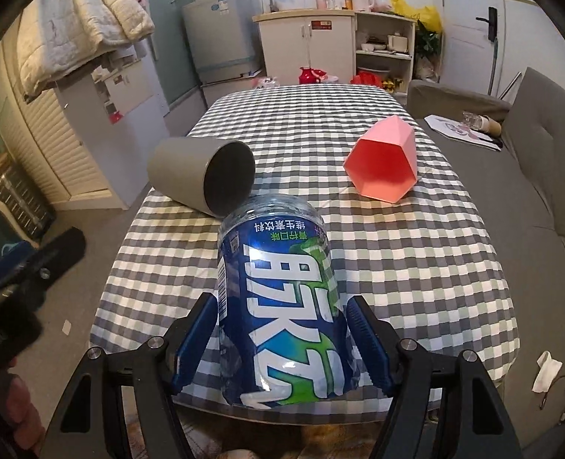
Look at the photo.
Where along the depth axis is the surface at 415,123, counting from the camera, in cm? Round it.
Estimated at 30 centimetres.
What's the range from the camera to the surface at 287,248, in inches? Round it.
Close to 4 inches.
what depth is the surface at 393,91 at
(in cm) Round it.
It's 155 centimetres away.
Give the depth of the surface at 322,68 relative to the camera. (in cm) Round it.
It's about 146 centimetres away.
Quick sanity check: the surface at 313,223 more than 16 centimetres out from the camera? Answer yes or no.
no
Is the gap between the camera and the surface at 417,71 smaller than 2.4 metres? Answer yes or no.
yes
